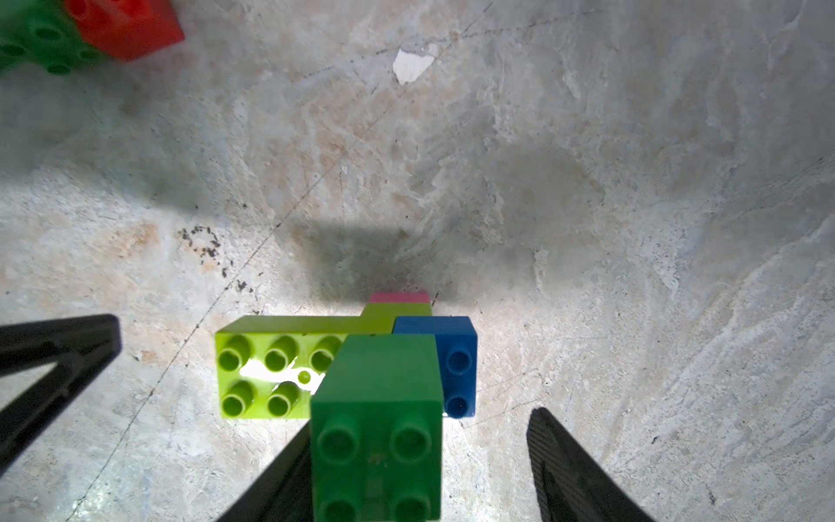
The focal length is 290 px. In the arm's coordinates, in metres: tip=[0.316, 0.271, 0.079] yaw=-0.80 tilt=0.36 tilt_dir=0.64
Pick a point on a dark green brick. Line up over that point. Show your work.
Dark green brick: pixel (377, 429)
Going straight down, the gripper lands at: (427, 425)
Gap right in the picture ~ -0.013 m
Gap up in the picture ~ 0.017 m
Picture right, in the arm's axes = (cos(yaw), sin(yaw)) = (cos(-0.80), sin(-0.80)) = (0.697, -0.717)
Picture up, in the arm's axes = (-sin(yaw), cos(yaw)) = (0.717, 0.697)
Move = gap right * picture right + gap up * picture up = -0.013 * (0.697, -0.717) + 0.017 * (0.717, 0.697) = (0.003, 0.021) m
Goal = tip + move = (0.316, 0.271) + (0.003, 0.021) = (0.319, 0.292) m
Length of the move = sqrt(0.003**2 + 0.021**2) = 0.021 m
Lined up before moving (within 0.02 m)? 0.021 >= 0.02, so no
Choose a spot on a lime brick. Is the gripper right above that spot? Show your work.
Lime brick: pixel (270, 361)
Going straight down, the gripper lands at: (427, 425)
Gap right in the picture ~ -0.057 m
Gap up in the picture ~ 0.014 m
Picture right, in the arm's axes = (cos(yaw), sin(yaw)) = (cos(-0.80), sin(-0.80)) = (0.697, -0.717)
Picture up, in the arm's axes = (-sin(yaw), cos(yaw)) = (0.717, 0.697)
Move = gap right * picture right + gap up * picture up = -0.057 * (0.697, -0.717) + 0.014 * (0.717, 0.697) = (-0.030, 0.051) m
Goal = tip + move = (0.316, 0.271) + (-0.030, 0.051) = (0.286, 0.322) m
Length of the move = sqrt((-0.030)**2 + 0.051**2) = 0.059 m
Lined up (within 0.02 m)? 0.059 >= 0.02, so no
